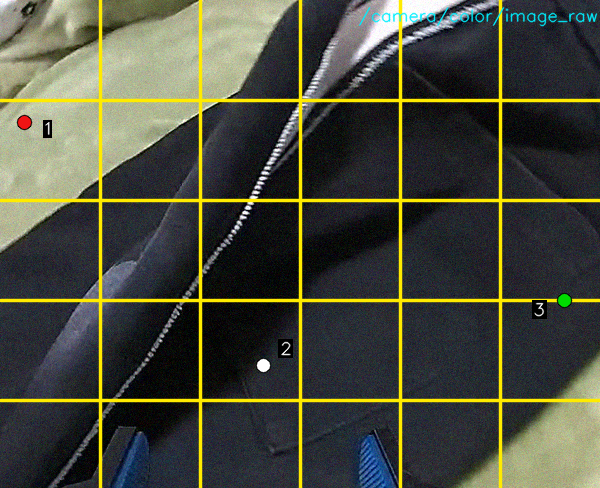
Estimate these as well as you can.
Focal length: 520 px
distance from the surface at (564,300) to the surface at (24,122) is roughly 54.3 cm
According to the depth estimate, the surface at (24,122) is 50.8 cm from the camera.
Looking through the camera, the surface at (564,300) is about 18.4 cm away.
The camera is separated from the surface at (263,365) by 20.8 cm.
